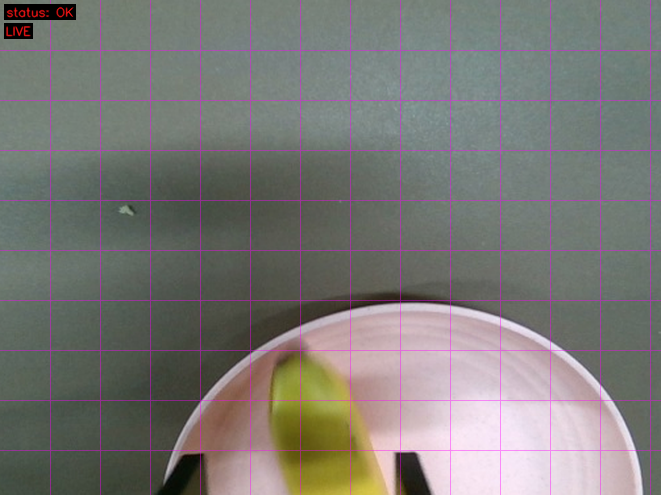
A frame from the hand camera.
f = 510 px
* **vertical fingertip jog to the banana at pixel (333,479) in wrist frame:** 1 centimetre down
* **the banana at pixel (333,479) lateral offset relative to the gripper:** 1 centimetre right
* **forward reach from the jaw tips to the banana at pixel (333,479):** 2 centimetres
